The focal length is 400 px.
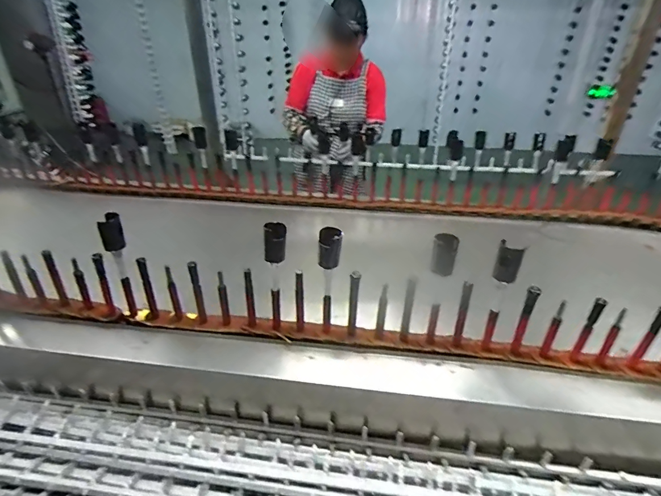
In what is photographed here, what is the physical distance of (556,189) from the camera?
4.366 feet

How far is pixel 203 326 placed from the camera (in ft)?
2.85

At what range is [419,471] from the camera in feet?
2.38

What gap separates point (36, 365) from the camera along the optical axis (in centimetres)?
91.0

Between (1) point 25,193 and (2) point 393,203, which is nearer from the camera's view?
(2) point 393,203

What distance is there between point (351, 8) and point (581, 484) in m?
1.86

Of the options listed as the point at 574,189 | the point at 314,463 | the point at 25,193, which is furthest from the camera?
the point at 25,193

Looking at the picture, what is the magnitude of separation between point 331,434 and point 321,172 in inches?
36.63

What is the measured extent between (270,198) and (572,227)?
1036 mm

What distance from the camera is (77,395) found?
2.870 feet

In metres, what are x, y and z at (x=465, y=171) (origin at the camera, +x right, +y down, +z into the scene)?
(0.444, -0.251, 1.327)

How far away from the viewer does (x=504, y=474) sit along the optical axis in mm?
728

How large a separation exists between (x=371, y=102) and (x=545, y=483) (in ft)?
5.44

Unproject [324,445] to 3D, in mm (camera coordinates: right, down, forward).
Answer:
(-11, 376, 771)

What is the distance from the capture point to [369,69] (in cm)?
186.9

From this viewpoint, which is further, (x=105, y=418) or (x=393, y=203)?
(x=393, y=203)

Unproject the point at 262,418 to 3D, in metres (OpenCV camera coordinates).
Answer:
(-0.135, 0.341, 0.812)

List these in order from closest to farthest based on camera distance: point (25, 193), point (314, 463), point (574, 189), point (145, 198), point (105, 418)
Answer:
1. point (314, 463)
2. point (105, 418)
3. point (574, 189)
4. point (145, 198)
5. point (25, 193)

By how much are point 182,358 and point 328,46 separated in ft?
5.00

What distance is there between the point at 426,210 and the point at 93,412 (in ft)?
3.53

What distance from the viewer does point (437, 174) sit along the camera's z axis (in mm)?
1369

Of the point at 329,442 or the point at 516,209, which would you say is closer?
the point at 329,442

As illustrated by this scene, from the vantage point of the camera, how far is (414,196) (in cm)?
140.6
